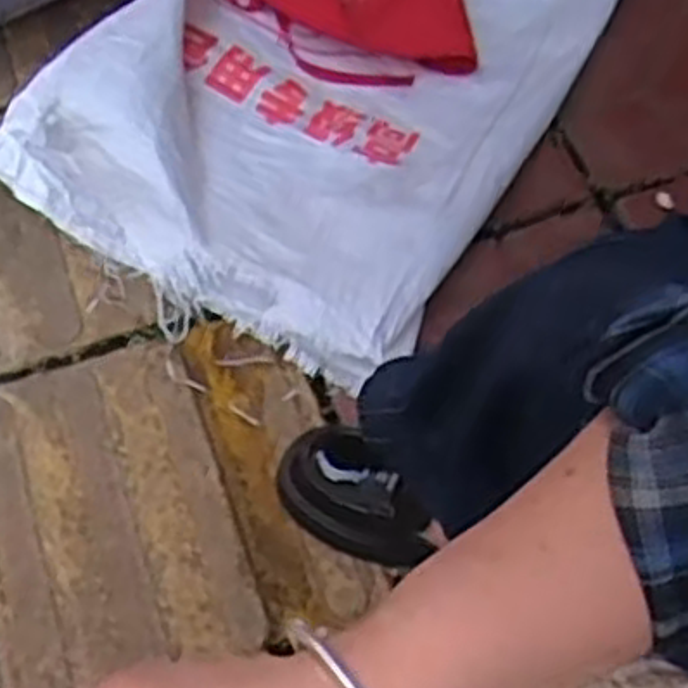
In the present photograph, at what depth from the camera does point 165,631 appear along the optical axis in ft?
2.624

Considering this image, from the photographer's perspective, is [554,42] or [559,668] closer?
[559,668]

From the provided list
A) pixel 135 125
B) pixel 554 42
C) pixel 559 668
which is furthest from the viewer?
pixel 554 42

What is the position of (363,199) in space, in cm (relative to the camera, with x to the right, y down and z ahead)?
(1.6, -12.6, 98.2)

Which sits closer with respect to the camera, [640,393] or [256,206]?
[640,393]

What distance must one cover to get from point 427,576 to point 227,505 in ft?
1.849

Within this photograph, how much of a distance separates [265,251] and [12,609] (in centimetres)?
35.4

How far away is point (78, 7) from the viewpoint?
1127 mm

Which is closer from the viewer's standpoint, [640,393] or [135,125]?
[640,393]

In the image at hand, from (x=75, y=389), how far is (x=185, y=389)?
9.2cm

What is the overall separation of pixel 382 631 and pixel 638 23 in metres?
0.976

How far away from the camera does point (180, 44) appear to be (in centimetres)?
99.6

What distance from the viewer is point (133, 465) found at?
87.3 cm

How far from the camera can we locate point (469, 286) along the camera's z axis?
0.957 metres

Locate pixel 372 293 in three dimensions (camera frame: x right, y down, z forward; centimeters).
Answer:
(2.2, -4.2, 92.3)

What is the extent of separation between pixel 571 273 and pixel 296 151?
62.8 cm

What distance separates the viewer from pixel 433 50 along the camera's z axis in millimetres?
1073

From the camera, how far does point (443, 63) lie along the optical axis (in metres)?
1.078

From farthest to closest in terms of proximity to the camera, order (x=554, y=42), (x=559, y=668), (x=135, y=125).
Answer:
1. (x=554, y=42)
2. (x=135, y=125)
3. (x=559, y=668)

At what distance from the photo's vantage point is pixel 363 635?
30.4 centimetres

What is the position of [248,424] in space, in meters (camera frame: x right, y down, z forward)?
(-0.079, 0.065, 0.898)

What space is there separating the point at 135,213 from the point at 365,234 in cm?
19.8

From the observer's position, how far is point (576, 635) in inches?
12.10
